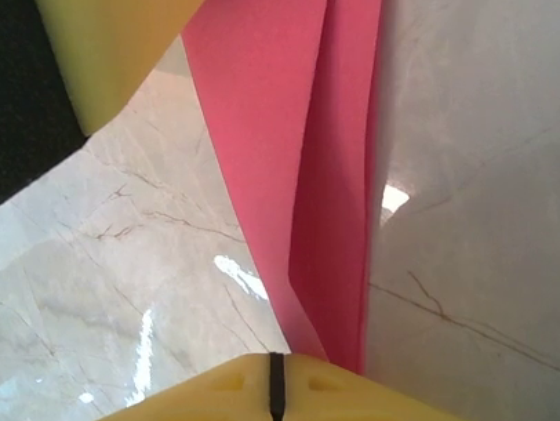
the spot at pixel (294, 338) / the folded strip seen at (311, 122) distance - 1.6 in
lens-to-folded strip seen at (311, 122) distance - 3.1 in
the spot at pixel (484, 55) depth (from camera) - 2.4 in
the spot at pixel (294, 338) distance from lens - 3.8 in
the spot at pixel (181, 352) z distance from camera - 5.0 in
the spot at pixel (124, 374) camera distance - 6.0 in
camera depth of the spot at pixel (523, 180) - 2.5 in
